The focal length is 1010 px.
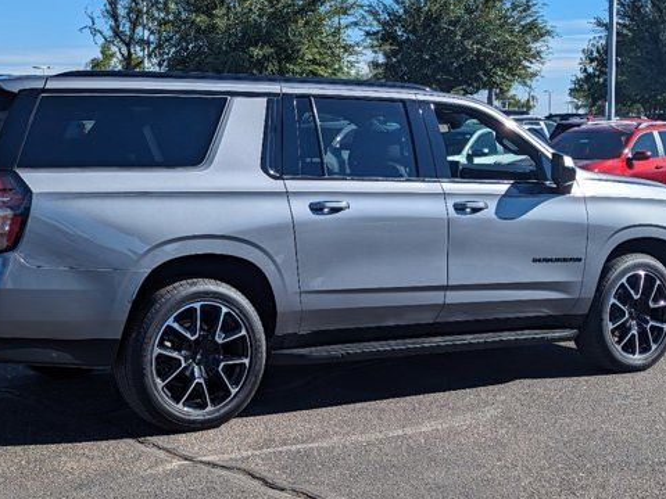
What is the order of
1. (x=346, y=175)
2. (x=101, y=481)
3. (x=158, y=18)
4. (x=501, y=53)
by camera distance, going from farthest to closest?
(x=501, y=53) > (x=158, y=18) > (x=346, y=175) > (x=101, y=481)

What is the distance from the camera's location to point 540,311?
6.30 m

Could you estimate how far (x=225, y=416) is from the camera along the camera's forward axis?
209 inches

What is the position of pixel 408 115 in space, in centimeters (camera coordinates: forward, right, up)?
(602, 45, 80)

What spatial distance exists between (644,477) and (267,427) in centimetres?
191

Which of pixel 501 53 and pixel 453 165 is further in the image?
pixel 501 53

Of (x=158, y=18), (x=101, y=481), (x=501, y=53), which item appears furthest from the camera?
(x=501, y=53)

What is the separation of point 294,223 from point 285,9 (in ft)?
43.6

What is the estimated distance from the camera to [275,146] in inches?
217

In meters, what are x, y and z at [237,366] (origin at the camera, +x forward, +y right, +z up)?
(5.32, -0.50, -0.62)

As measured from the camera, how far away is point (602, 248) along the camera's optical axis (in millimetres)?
6477

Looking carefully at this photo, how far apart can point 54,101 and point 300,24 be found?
13.5 meters

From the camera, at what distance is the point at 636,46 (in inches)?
1387

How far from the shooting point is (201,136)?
17.6ft

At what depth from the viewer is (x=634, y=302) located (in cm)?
670

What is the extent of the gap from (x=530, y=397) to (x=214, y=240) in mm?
2191

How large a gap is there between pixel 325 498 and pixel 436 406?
1.58 m

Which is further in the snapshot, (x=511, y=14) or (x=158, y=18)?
(x=511, y=14)

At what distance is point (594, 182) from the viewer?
6.53m

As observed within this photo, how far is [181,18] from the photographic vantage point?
18313mm

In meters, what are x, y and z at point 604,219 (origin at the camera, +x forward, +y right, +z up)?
(6.46, 1.72, 0.19)

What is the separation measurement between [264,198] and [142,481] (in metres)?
1.64
